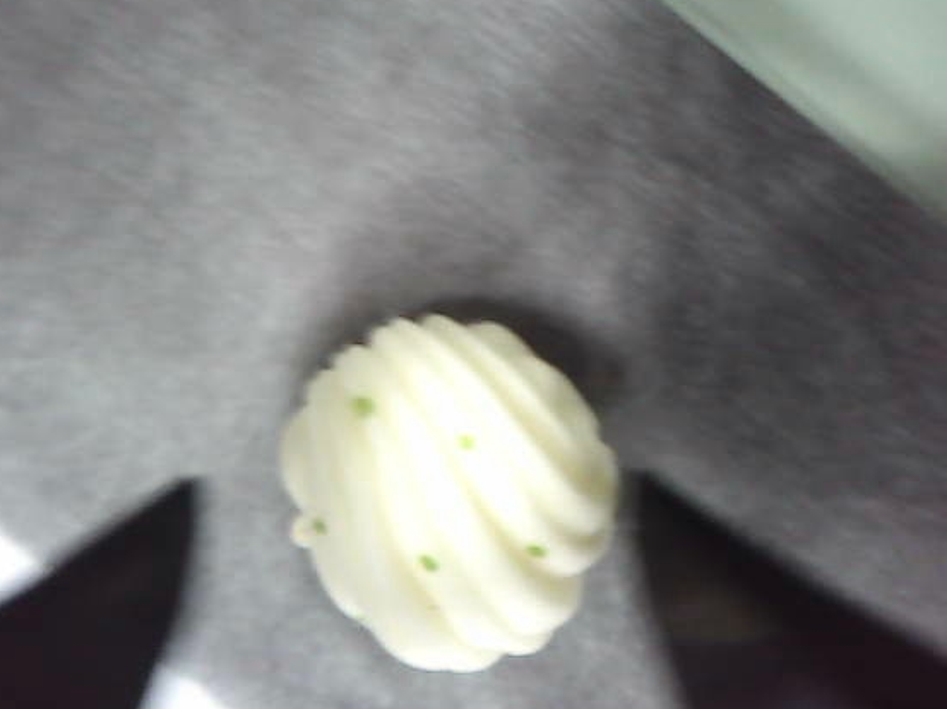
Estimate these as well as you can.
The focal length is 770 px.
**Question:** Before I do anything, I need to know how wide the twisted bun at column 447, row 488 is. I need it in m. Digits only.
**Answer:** 0.057

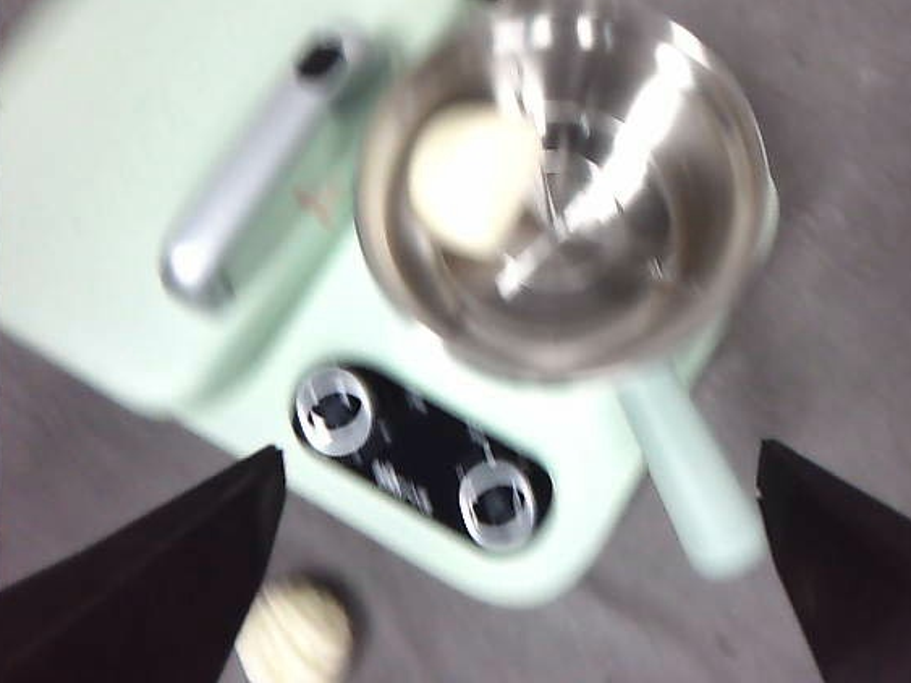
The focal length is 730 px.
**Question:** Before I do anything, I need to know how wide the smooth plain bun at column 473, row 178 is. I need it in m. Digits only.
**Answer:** 0.049

